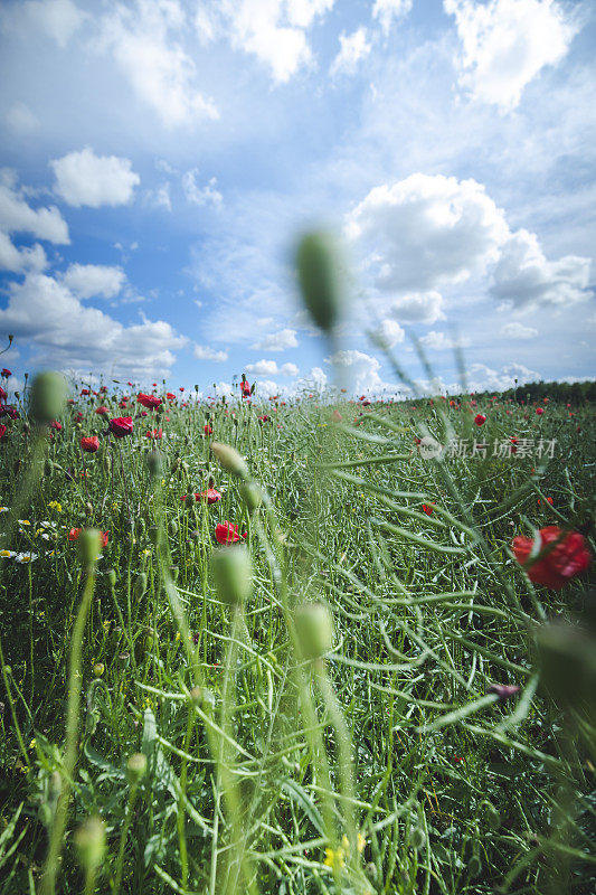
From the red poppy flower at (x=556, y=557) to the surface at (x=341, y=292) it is 29.1 centimeters.
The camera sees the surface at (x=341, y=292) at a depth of 38.6 centimeters.
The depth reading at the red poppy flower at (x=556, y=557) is 43.9 centimeters.
